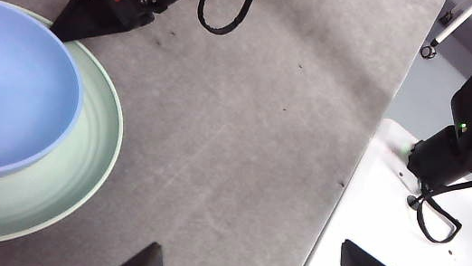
Estimate how far the bowl at pixel (x=6, y=91) sits to the left or right of the gripper tips. Give it in centimeters. Reply in plain English.
Answer: 18.5 cm to the left to line up with the bowl at pixel (x=6, y=91).
what's the forward distance to the bowl at pixel (x=6, y=91) from the fingertips along the tool axis
Give it in centimeters. Tell me briefly.
Answer: Approx. 20.2 cm.
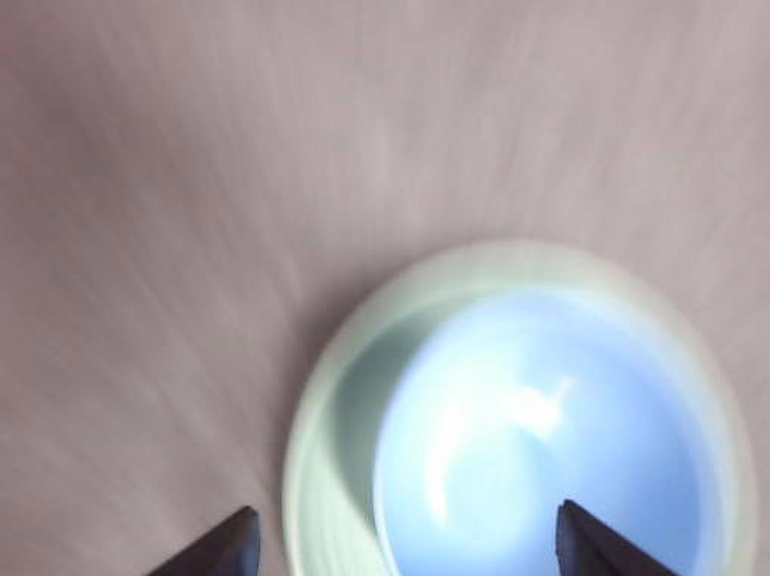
Estimate how far the bowl at pixel (x=542, y=487) sits to the left or right of the gripper tips. Give it in centimeters. Reply in plain English.
Answer: 5.9 cm to the right to line up with the bowl at pixel (x=542, y=487).
what's the forward distance to the bowl at pixel (x=542, y=487) from the fingertips along the tool axis
Give it in centimeters. Tell me briefly.
Answer: Approx. 16.7 cm.
